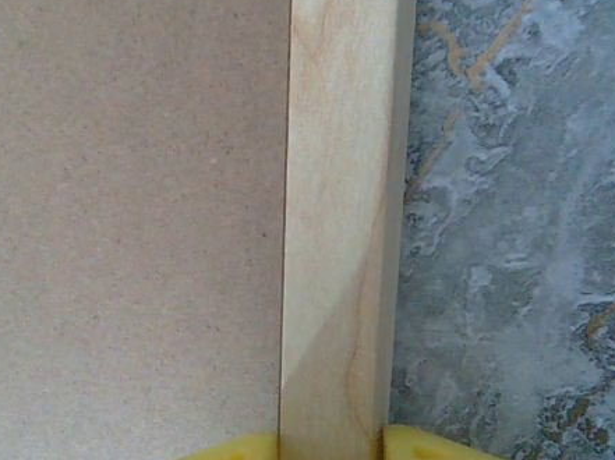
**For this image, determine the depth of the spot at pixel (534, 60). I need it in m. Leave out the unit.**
0.081

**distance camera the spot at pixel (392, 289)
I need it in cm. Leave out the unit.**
8.8

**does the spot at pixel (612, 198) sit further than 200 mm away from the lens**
No

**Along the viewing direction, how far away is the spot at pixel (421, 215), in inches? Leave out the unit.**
3.5

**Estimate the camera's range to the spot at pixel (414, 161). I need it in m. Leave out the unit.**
0.089

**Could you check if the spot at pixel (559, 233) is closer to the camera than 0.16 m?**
Yes

